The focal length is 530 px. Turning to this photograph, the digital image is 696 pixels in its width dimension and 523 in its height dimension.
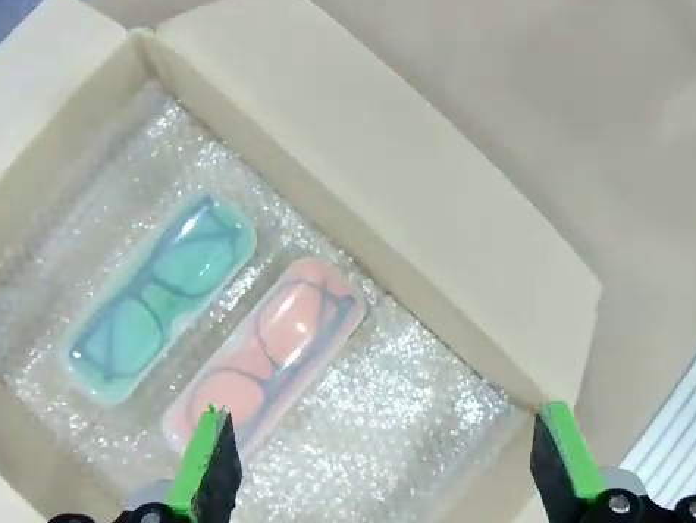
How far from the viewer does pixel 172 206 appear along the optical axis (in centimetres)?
36.3

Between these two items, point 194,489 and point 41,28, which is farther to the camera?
point 41,28

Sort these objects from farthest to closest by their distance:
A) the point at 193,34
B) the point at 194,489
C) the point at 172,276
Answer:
the point at 172,276 → the point at 193,34 → the point at 194,489

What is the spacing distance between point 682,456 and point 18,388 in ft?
2.389

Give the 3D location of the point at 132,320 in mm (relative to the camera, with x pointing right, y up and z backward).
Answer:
(-141, -38, -329)

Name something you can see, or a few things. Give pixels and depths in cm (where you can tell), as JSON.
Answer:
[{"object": "mint green case", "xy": [157, 301], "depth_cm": 32.9}, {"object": "open brown cardboard box", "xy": [378, 177]}]

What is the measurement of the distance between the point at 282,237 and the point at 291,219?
0.045 ft

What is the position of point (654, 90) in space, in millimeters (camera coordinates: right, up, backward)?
(281, 160, -418)

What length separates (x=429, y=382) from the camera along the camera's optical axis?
376mm

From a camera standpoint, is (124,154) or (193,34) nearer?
(193,34)

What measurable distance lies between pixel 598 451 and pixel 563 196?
0.216 m

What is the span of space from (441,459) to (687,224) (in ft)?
1.018

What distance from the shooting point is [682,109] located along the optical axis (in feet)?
1.398

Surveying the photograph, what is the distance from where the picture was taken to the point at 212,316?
1.184 ft

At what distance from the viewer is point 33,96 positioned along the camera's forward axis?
27.5cm

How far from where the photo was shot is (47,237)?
349 mm

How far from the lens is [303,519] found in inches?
13.76

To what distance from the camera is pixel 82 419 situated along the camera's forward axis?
0.342 m
